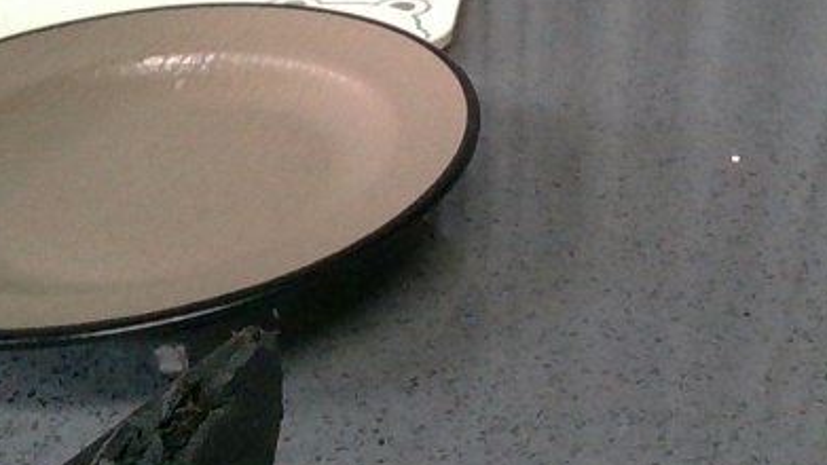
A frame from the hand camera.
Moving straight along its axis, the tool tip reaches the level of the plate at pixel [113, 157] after 0.204 m.
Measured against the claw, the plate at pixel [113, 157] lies left.
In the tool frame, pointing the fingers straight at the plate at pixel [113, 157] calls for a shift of 0.171 m left and 0.088 m down.
